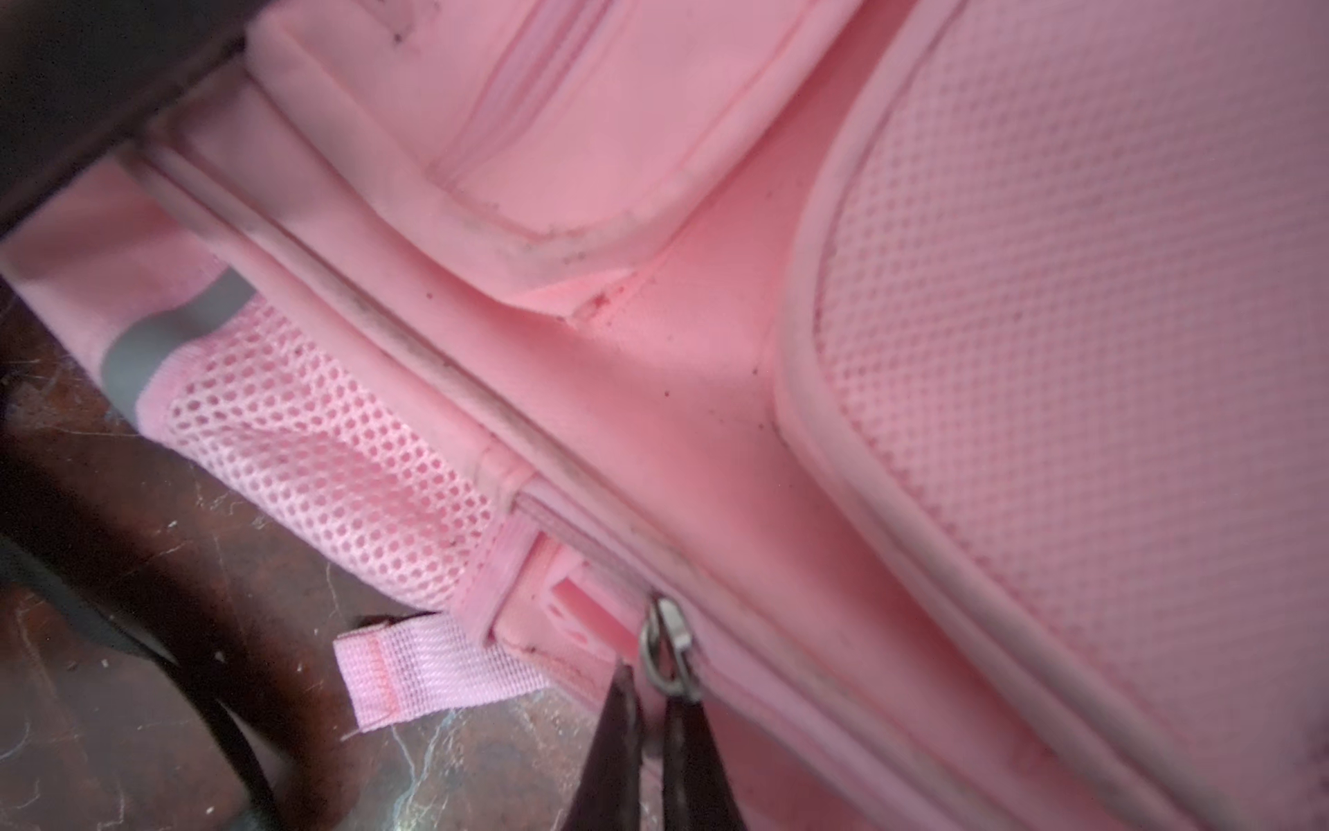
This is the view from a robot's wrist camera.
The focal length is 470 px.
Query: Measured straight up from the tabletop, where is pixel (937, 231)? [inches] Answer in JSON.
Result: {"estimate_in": 1.7}
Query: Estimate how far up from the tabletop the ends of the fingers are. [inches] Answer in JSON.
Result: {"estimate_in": 1.0}
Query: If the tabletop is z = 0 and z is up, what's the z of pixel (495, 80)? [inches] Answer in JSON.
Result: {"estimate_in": 1.1}
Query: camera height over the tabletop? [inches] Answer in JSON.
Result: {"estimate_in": 4.6}
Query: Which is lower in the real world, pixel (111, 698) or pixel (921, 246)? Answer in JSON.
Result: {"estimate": "pixel (111, 698)"}
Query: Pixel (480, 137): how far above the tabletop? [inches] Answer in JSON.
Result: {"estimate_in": 1.1}
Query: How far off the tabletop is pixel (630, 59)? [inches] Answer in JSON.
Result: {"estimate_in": 1.2}
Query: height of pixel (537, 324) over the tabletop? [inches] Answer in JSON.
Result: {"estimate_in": 1.1}
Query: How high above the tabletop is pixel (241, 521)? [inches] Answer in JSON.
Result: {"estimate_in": 0.0}
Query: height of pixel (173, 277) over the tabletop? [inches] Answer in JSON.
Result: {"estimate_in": 1.2}
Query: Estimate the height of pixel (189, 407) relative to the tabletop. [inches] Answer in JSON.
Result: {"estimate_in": 1.4}
